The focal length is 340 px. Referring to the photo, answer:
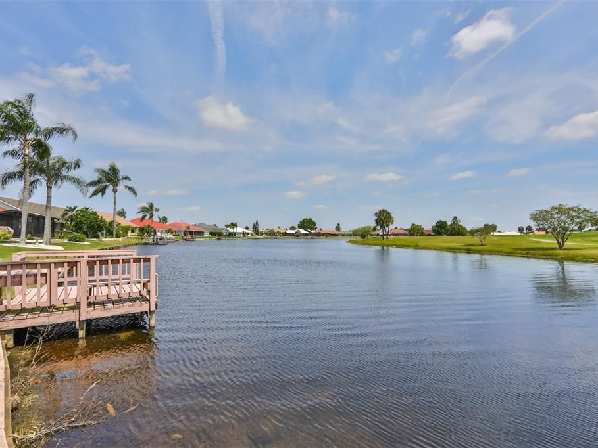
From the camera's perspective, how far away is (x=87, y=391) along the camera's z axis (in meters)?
7.02

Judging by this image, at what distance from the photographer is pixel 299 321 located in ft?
44.0

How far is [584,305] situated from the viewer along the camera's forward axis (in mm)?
17490

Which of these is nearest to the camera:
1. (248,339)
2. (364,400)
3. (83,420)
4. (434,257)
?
(83,420)

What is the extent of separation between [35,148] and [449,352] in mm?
40109

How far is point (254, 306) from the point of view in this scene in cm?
1588

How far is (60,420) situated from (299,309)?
10.6m

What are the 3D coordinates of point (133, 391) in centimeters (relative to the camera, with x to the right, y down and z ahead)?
(-359, 364, 720)

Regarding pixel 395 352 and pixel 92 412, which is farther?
pixel 395 352

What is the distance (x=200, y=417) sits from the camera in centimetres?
633

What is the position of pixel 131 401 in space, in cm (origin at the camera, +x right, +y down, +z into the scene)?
(-341, 363, 675)

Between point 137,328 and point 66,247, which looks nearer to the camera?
point 137,328

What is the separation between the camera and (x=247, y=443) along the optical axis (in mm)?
5618

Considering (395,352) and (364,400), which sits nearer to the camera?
(364,400)

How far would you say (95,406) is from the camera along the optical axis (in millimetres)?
6466

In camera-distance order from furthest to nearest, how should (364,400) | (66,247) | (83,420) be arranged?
(66,247) → (364,400) → (83,420)

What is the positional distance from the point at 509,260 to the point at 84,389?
48134 millimetres

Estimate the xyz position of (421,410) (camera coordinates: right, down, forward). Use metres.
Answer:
(2.52, 3.85, 6.97)

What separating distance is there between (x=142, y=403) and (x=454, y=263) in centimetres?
3993

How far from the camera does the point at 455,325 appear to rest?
13.4m

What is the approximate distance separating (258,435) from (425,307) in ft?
41.7

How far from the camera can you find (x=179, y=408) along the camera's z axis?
6612 mm

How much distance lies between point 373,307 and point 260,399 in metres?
10.2
